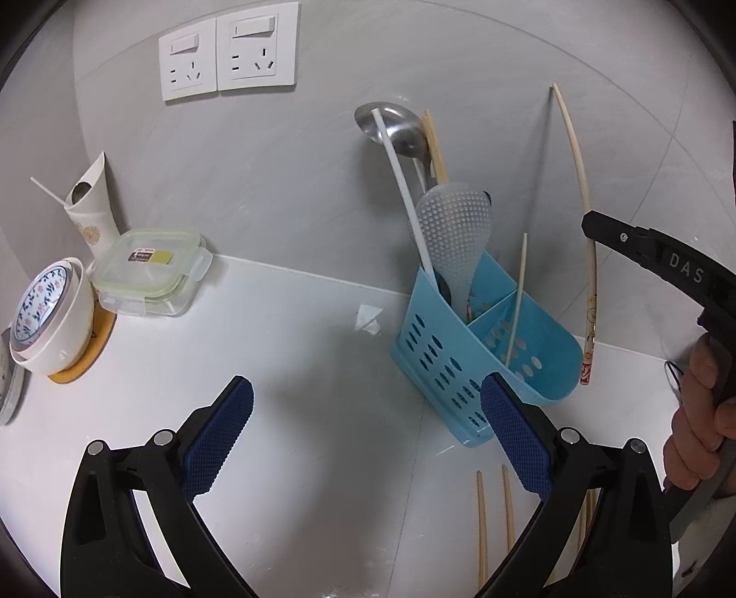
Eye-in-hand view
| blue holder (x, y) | (483, 359) |
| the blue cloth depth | no blue cloth in view |
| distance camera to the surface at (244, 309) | 13.2 in |
